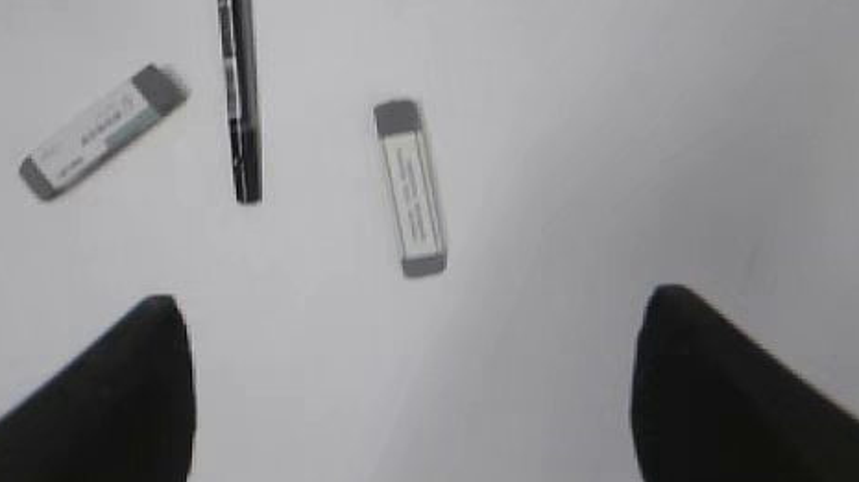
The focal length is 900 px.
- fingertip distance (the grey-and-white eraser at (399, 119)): 20 cm
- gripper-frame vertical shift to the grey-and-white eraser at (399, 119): down by 4 cm
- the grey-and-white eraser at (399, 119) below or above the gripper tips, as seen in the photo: above
